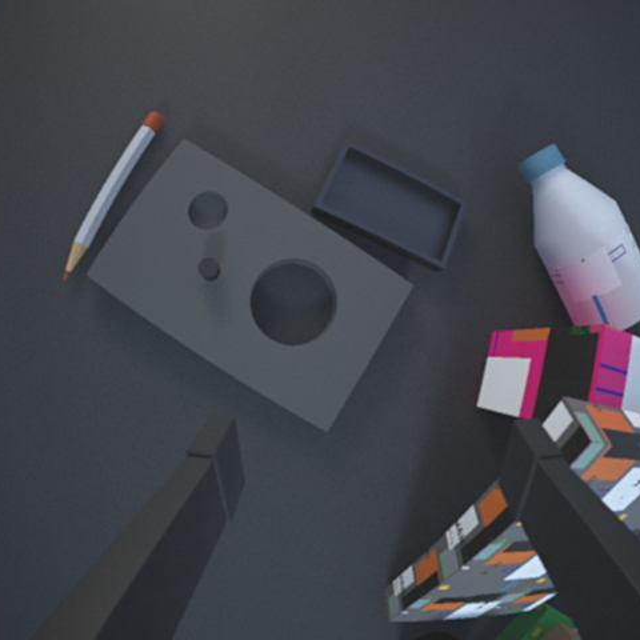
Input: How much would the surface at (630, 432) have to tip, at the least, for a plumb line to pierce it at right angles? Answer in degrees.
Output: 54 deg
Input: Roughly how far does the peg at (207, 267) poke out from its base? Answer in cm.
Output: 1.0 centimeters
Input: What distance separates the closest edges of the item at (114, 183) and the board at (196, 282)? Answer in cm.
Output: 1.2 centimeters
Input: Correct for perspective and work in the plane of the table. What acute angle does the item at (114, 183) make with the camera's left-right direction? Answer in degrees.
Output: 65 deg
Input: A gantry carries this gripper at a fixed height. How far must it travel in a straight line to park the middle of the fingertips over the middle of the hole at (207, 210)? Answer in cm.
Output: 11.5 centimeters
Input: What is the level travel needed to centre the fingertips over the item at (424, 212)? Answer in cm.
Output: 11.6 centimeters
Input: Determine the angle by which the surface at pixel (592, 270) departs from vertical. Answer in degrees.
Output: 37 deg
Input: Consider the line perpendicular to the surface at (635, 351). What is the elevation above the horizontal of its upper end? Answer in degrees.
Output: 90 deg
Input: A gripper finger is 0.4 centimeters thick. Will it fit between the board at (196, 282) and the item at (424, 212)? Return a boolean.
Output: true
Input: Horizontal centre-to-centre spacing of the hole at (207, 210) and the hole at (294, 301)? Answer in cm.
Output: 6.5 centimeters
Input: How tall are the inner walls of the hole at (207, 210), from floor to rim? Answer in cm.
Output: 0.6 centimeters
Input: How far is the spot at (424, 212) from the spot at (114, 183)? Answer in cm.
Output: 17.9 centimeters
